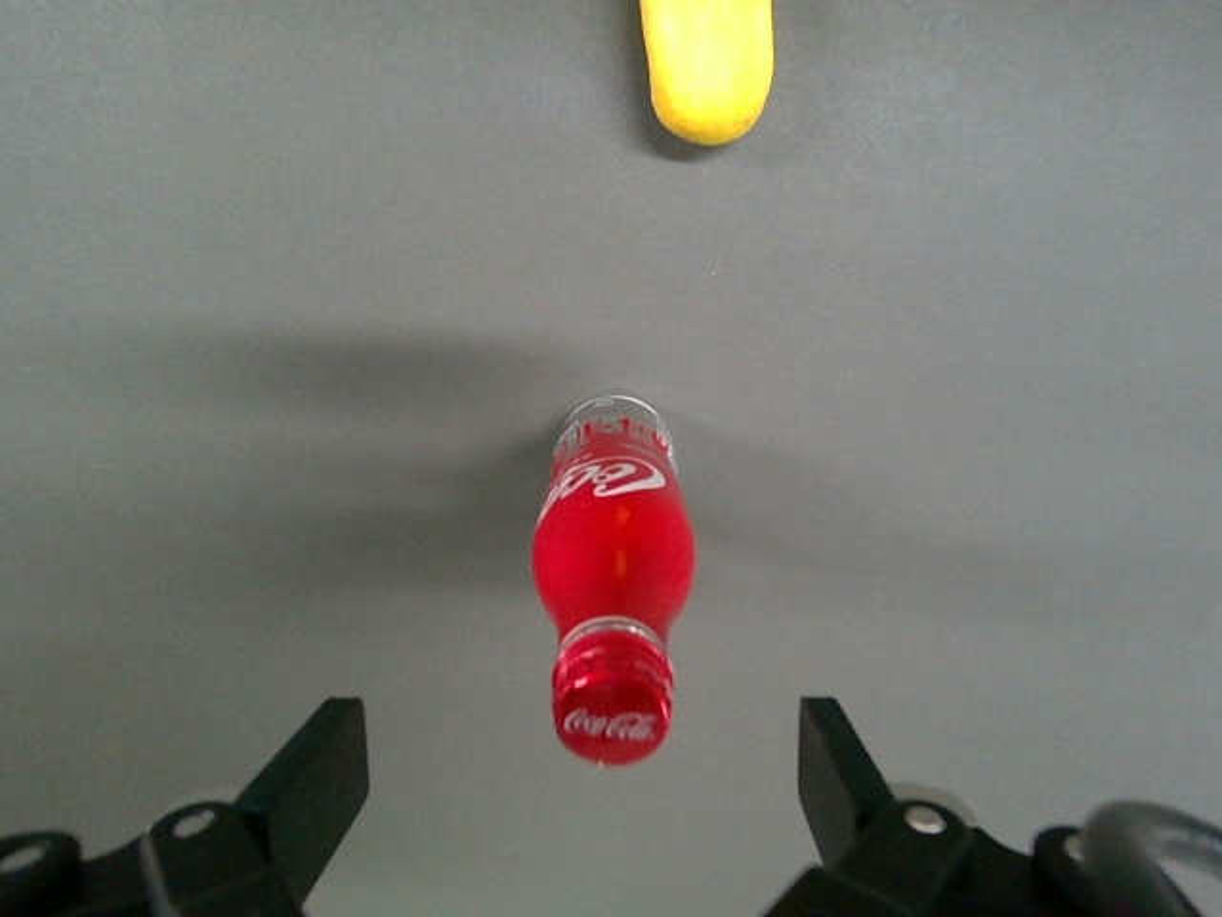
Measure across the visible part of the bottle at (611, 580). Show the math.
Real span ≈ 4.4 cm
Opposite edges: (535, 580), (692, 580)
Apparent span = 692 - 535 = 157 px
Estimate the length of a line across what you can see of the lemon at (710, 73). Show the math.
Real span ≈ 4.1 cm
Opposite edges: (648, 73), (774, 73)
Apparent span = 774 - 648 = 126 px
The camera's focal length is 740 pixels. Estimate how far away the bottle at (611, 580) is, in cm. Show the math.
Depth = focal length * real span / apparent span = 740 * 4.4 / 157 = 20.7 cm
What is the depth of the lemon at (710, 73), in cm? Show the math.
Depth = focal length * real span / apparent span = 740 * 4.1 / 126 = 24.1 cm
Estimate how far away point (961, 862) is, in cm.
8.8
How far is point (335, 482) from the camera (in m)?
0.33
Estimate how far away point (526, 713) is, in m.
0.37
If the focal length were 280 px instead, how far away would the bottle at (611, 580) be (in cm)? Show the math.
Depth = focal length * real span / apparent span = 280 * 4.4 / 157 = 7.8 cm
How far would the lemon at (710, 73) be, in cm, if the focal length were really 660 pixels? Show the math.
Depth = focal length * real span / apparent span = 660 * 4.1 / 126 = 21.5 cm
